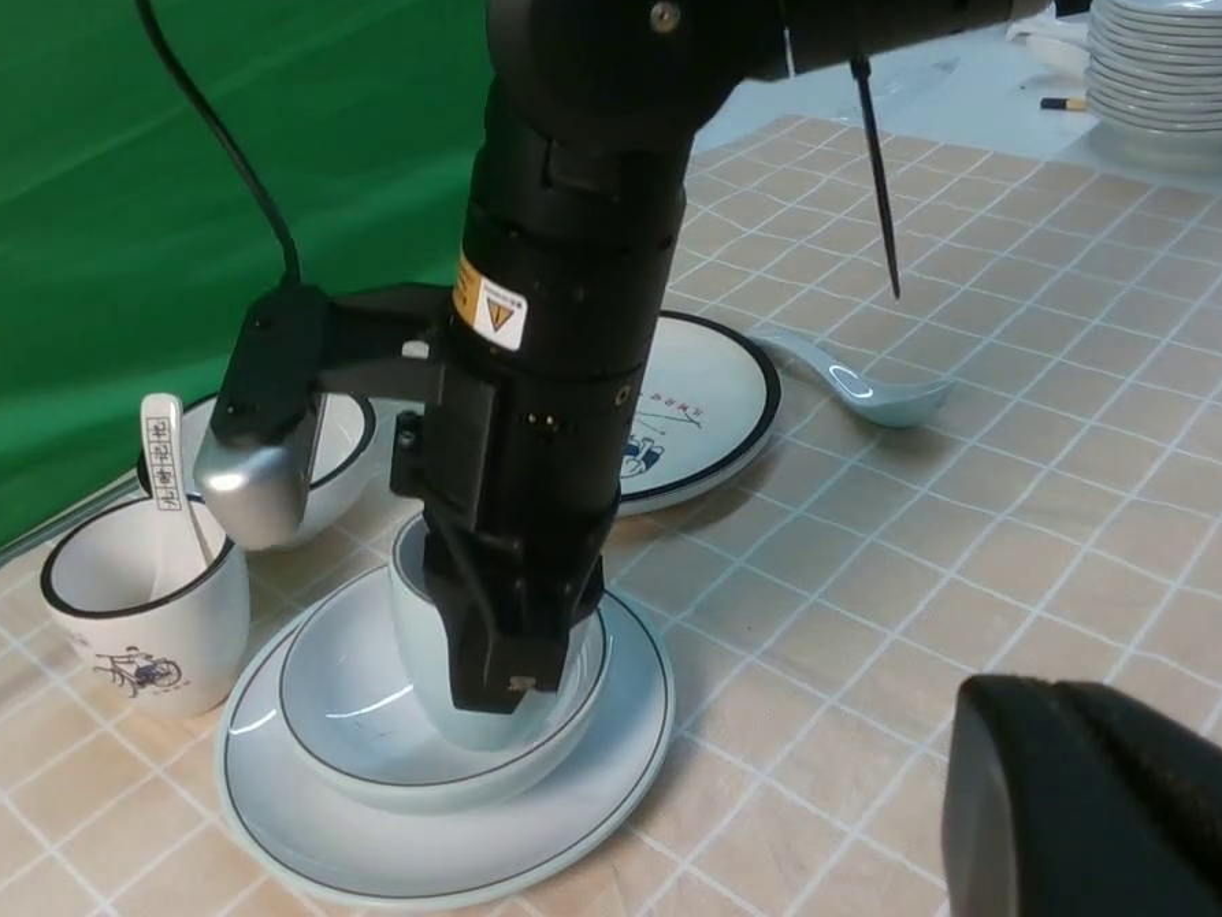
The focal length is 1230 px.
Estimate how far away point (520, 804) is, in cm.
45.9
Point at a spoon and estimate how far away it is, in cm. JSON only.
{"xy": [897, 405], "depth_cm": 63.4}
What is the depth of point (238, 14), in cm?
65.4
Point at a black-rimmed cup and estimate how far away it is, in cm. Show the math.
Location: (160, 634)
Edge pixels: (99, 513), (224, 700)
Size in pixels = sqrt((224 - 99)^2 + (700 - 513)^2) = 225 px
True size: about 9.4 cm
Distance from the camera = focal length * true size / size in pixels = 1230 * 9.4 / 225 = 51.4 cm
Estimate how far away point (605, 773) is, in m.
0.462
